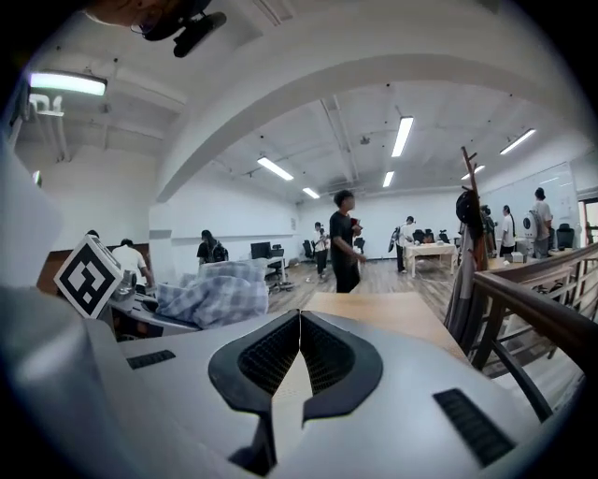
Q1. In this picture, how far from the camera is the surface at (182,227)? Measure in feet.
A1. 7.5

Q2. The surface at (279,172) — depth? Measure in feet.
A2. 9.8

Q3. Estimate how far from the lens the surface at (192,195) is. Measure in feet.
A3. 8.1

